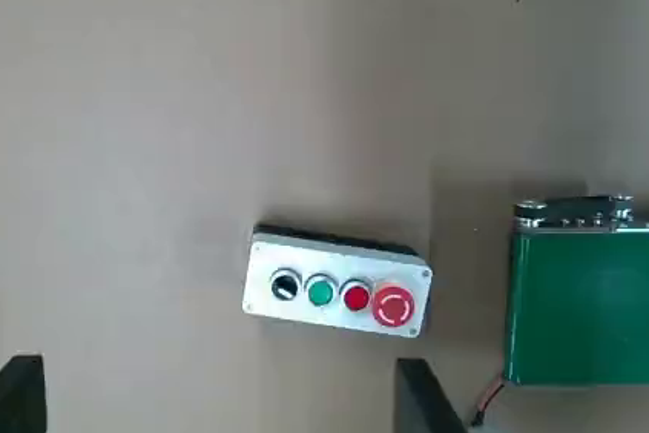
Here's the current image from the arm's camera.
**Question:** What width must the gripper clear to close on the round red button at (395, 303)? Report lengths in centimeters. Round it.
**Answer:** About 4 cm.

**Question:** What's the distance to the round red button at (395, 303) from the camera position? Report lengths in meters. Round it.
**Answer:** About 0.54 m.

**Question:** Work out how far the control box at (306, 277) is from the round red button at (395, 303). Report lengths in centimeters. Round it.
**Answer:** About 8 cm.

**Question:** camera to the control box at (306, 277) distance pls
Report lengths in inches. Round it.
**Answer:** About 22 in.

